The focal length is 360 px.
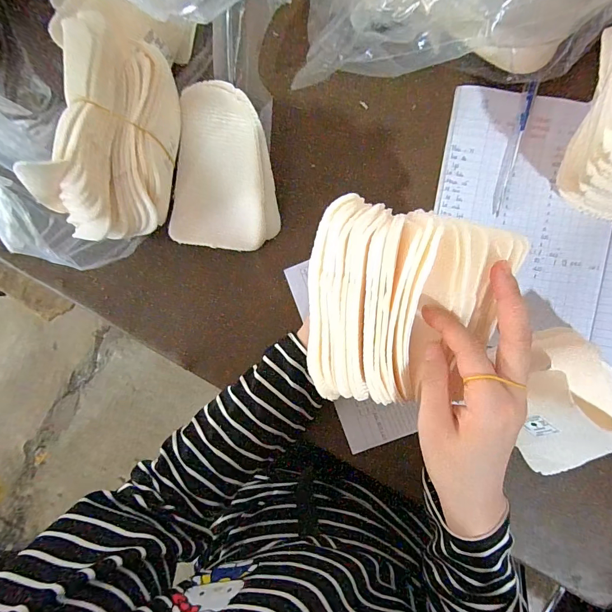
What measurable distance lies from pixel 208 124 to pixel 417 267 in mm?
262

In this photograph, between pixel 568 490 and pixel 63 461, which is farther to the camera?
pixel 63 461

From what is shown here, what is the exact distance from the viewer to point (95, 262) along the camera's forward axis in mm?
386

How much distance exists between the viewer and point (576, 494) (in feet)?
1.087

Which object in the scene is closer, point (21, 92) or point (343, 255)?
point (343, 255)

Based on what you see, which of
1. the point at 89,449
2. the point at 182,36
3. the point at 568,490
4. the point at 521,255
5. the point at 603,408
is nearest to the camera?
the point at 521,255

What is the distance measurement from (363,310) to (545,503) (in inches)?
12.15

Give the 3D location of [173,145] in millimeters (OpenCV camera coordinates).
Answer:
(-120, -147, 366)

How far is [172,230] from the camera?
393 millimetres

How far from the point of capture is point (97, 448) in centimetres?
112.5

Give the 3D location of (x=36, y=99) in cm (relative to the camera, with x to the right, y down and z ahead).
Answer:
(-26.7, -20.3, 41.1)

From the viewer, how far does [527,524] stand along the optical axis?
1.106ft

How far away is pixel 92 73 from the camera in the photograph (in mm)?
306

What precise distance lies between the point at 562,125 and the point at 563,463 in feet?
1.099

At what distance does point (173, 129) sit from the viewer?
1.189 ft

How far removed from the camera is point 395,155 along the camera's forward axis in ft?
1.283

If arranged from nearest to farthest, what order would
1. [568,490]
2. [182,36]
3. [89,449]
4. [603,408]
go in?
1. [603,408]
2. [568,490]
3. [182,36]
4. [89,449]

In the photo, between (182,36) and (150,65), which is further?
(182,36)

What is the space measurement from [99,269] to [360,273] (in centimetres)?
28.0

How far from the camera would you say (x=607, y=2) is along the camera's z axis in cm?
28.5

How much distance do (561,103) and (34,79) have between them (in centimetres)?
52.2

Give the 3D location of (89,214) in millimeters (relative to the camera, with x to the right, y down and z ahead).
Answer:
(-169, -70, 311)

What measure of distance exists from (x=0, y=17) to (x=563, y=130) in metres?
0.568
